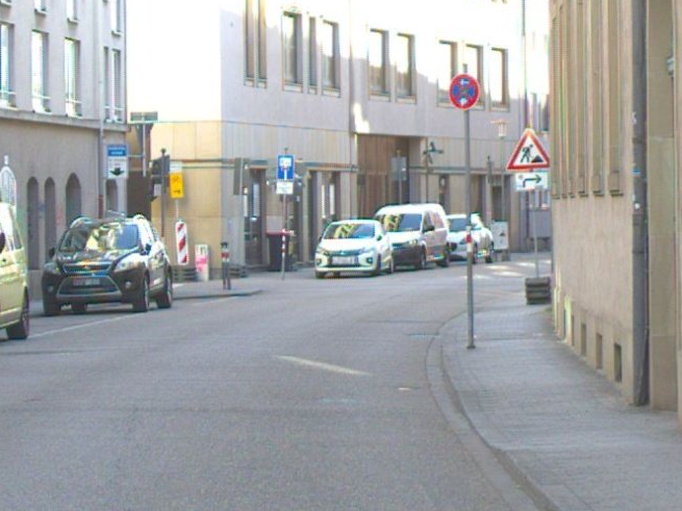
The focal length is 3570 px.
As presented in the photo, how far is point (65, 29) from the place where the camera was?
68591 mm

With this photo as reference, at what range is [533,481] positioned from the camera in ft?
71.4

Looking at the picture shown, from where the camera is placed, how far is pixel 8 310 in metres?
45.2

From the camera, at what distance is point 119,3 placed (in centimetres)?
7468

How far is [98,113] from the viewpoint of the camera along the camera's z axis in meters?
71.6

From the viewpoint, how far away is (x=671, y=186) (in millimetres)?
28912

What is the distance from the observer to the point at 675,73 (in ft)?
94.8
